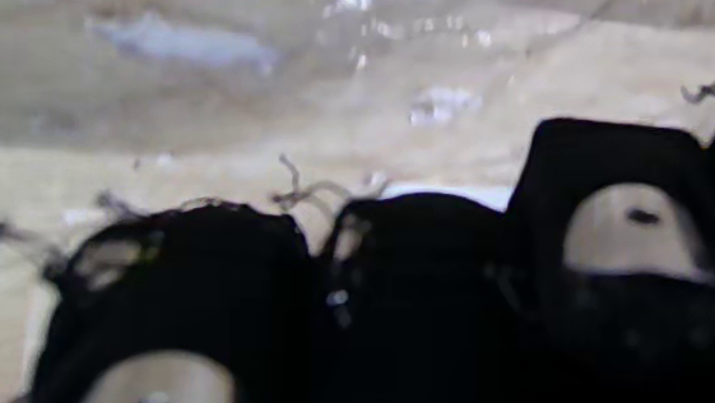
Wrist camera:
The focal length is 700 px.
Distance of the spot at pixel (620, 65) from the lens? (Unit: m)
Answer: 0.159
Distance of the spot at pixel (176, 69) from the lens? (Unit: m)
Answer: 0.150
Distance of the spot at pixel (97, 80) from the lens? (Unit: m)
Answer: 0.153
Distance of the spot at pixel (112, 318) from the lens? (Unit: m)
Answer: 0.083
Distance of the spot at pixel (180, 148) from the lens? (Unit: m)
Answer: 0.182
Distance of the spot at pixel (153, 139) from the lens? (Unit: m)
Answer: 0.177
